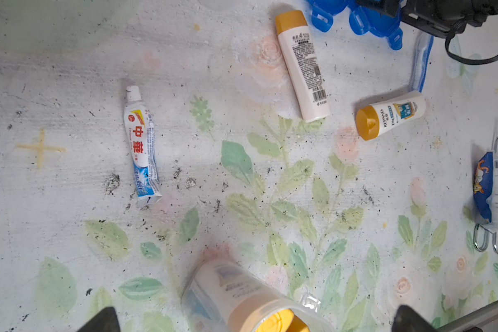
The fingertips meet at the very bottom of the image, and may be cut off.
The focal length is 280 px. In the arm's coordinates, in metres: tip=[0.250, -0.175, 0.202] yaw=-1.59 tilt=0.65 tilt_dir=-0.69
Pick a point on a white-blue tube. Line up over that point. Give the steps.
White-blue tube: at (142, 149)
Where the gripper would land: (174, 227)
Error right in the image ≈ -0.029 m
Error up in the image ≈ 0.068 m
Image right, in the arm's axes = (cos(yaw), sin(yaw)) = (cos(-1.59), sin(-1.59)) = (-0.019, -1.000)
Image up, in the arm's axes = (-sin(yaw), cos(yaw)) = (1.000, -0.019)
Move = error right × image right + error up × image up = -0.029 × (-0.019, -1.000) + 0.068 × (1.000, -0.019) = (0.069, 0.028) m
Target = tip + move = (0.250, -0.175) + (0.069, 0.028) = (0.319, -0.147) m
Distance to move = √(0.069² + 0.028²) = 0.074 m
Lined up before the move (within 0.02 m)? 0.074 ≥ 0.02, so no
